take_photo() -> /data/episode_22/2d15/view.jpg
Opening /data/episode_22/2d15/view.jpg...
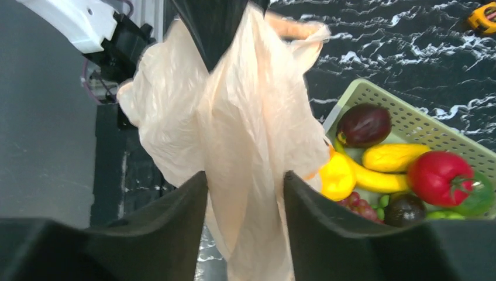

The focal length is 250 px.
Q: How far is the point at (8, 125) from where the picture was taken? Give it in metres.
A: 0.479
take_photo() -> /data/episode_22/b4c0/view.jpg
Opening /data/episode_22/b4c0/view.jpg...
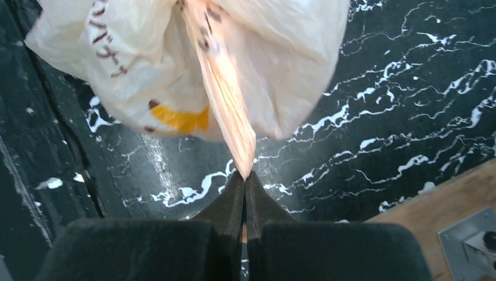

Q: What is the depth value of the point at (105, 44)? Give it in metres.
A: 0.132
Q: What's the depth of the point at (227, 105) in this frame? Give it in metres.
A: 0.126
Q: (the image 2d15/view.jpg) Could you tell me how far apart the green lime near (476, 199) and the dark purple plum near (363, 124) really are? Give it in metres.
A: 0.197
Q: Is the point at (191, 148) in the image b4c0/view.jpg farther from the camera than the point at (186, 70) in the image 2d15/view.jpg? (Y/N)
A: Y
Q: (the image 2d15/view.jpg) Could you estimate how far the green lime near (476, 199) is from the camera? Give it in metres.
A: 0.375
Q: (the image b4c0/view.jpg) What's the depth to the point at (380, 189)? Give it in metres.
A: 0.376
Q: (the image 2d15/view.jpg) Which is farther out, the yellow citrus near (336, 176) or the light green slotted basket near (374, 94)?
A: light green slotted basket
